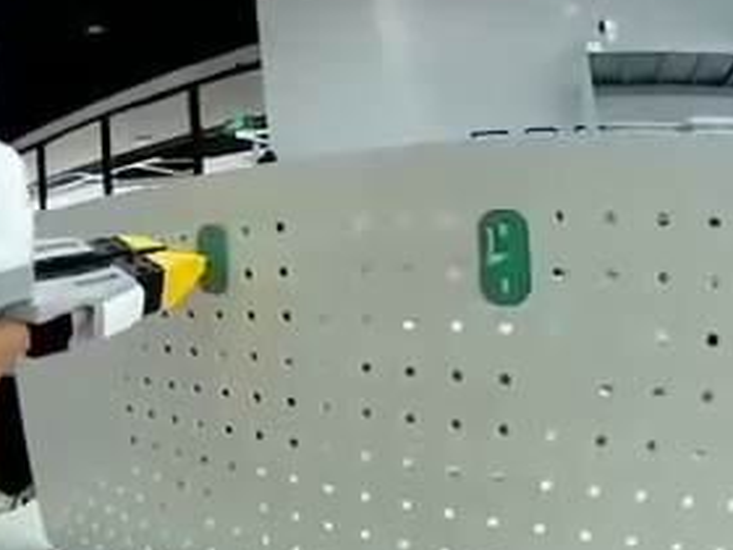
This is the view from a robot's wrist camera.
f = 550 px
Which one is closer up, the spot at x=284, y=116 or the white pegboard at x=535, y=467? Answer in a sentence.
Between the spot at x=284, y=116 and the white pegboard at x=535, y=467, the one closer to the camera is the white pegboard at x=535, y=467.
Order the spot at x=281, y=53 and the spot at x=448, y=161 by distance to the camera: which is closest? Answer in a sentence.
Of the spot at x=448, y=161 and the spot at x=281, y=53, the one nearer the lens is the spot at x=448, y=161.
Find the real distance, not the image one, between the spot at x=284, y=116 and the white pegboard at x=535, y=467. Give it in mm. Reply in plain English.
Straight-line distance, the spot at x=284, y=116 to the white pegboard at x=535, y=467: 2921 mm.
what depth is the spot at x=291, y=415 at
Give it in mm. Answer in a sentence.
As far as I can tell, the spot at x=291, y=415 is 324 mm from the camera.
